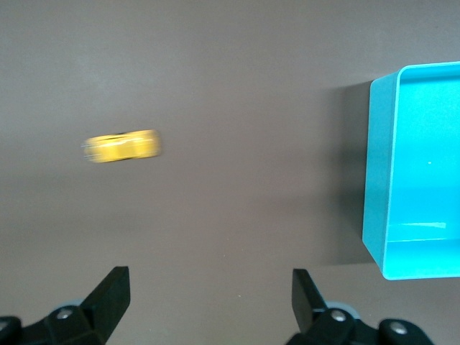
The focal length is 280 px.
| the yellow beetle car forward separation from the fingertips along the approach axis (inches) | 13.4 |
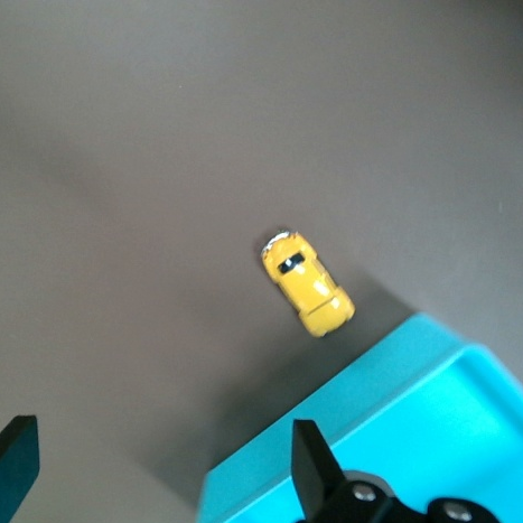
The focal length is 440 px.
| the yellow beetle car forward separation from the fingertips along the approach axis (inches) | 9.3 |
